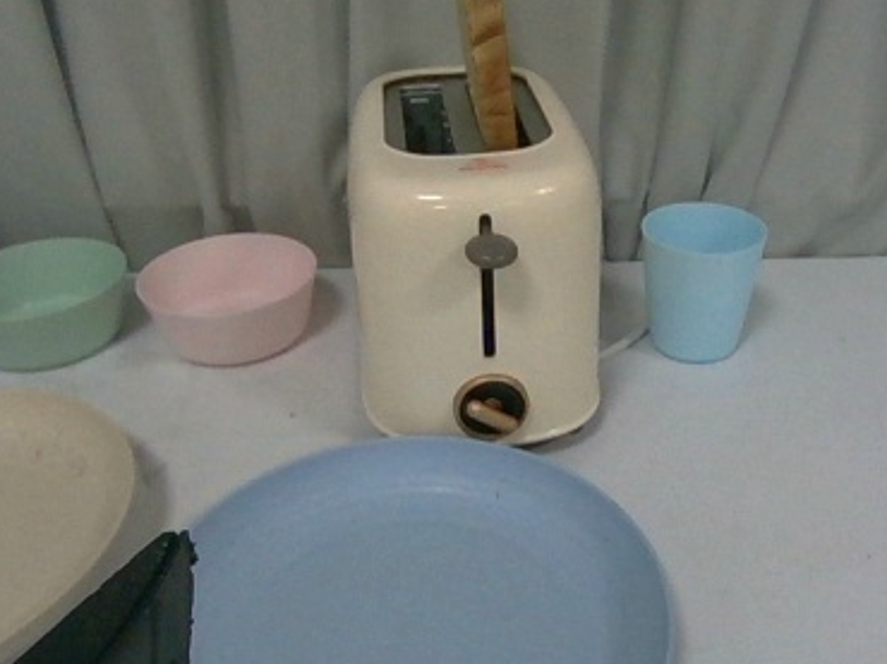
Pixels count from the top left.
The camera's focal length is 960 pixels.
Question: For this image, determine the depth of the toaster at pixel [478, 245]. No need to be exact.
Answer: about 45 cm

Question: The light blue cup at pixel [701, 310] vs the blue plate at pixel [435, 617], which is nearer the lens?
Answer: the blue plate

Question: Give your best guess for how wide the toaster at pixel [478, 245] is. No need to be exact.
Answer: about 13 cm

Question: What's the light blue cup at pixel [701, 310]'s width? No need to be exact.
Answer: about 7 cm

Question: How long is the light blue cup at pixel [701, 310], as best you can tell? No need to be exact.
Answer: about 11 cm

